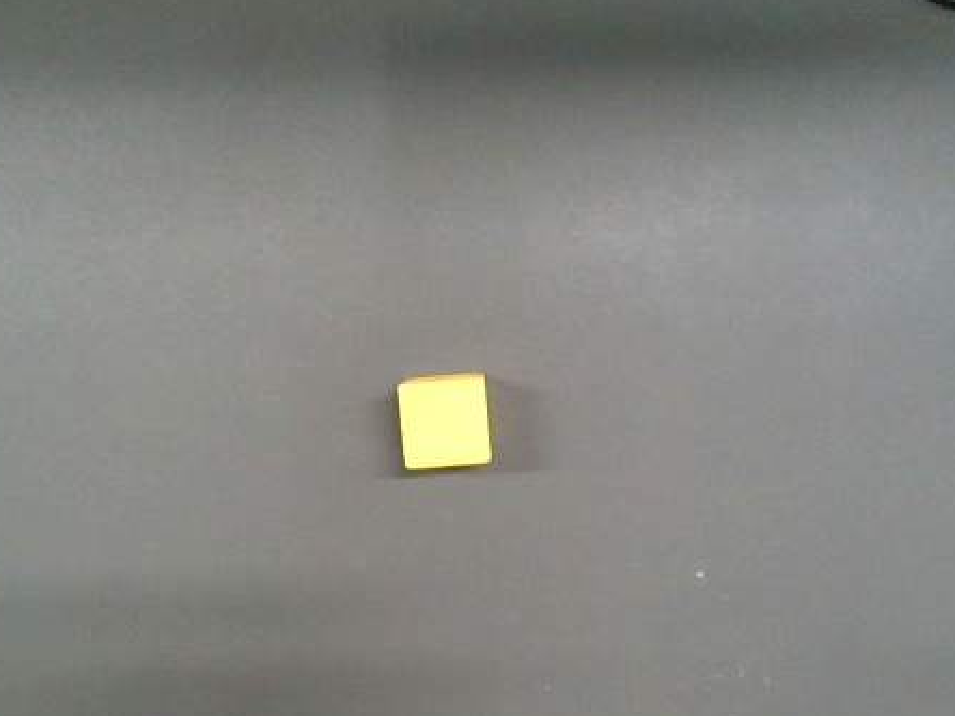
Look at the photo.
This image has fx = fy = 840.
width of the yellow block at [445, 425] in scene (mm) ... 49
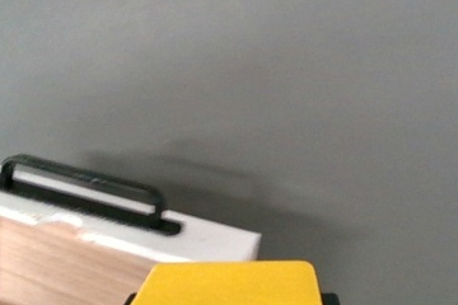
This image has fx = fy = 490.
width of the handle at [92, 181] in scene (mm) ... 38
